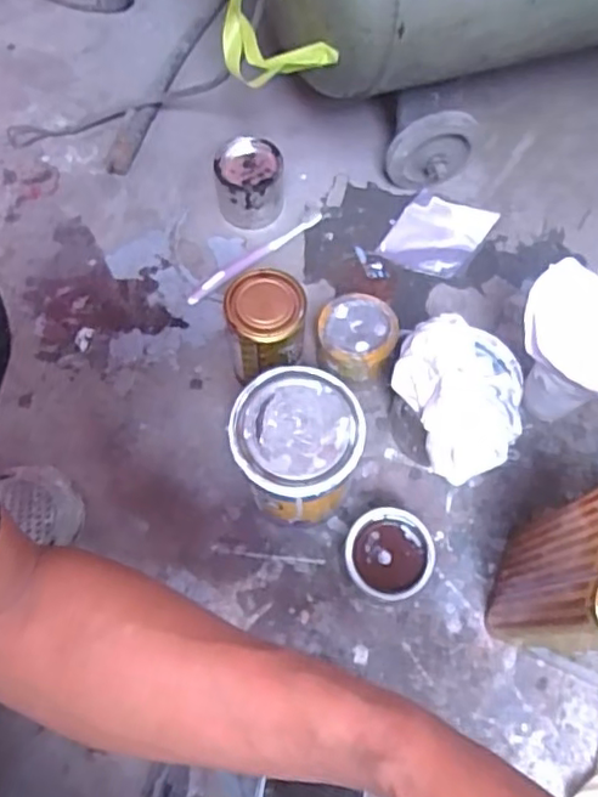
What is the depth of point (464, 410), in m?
0.55
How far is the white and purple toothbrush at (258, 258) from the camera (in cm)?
77.9
